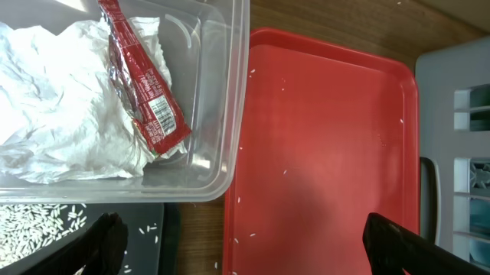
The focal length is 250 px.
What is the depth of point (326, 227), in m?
0.312
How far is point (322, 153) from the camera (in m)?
0.314
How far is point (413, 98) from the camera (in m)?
0.373
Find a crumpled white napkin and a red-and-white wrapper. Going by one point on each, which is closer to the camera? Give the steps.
Crumpled white napkin: pixel (62, 99), depth ≈ 16.8 cm
Red-and-white wrapper: pixel (145, 91), depth ≈ 19.9 cm
Compare the depths: 16.8 < 19.9
Closer to the camera: crumpled white napkin
